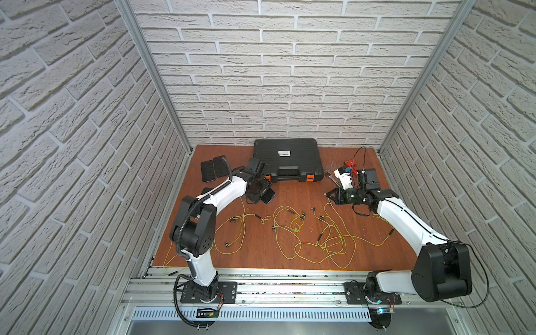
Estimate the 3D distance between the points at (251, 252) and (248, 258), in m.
0.03
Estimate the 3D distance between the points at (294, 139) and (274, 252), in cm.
64.8
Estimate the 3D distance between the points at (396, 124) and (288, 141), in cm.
58.7
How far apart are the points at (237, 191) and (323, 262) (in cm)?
48.9
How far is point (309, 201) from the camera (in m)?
1.01
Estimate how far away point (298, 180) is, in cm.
107.5
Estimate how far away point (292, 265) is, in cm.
82.3
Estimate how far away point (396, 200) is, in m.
0.59
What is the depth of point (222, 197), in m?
0.56
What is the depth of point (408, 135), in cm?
103.6
